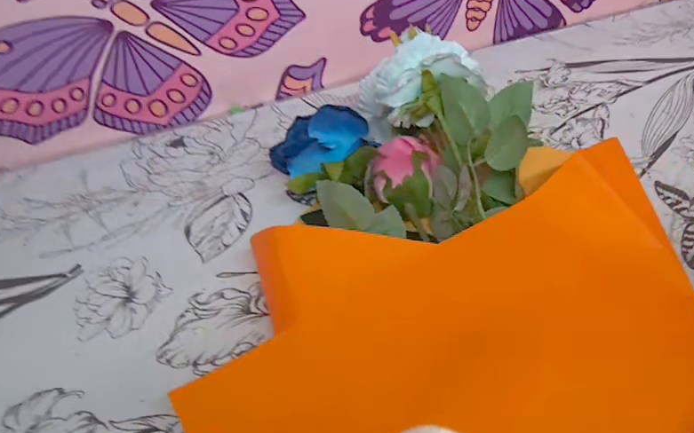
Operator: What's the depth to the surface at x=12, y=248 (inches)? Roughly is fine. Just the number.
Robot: 19
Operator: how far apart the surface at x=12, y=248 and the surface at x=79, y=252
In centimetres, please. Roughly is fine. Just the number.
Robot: 5
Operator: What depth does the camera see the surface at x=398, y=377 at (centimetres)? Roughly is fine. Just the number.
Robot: 32
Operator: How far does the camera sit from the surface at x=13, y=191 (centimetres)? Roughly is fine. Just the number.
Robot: 53
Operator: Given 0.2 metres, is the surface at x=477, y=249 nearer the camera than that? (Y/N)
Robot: N
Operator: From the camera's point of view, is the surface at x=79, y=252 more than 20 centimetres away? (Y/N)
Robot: Y
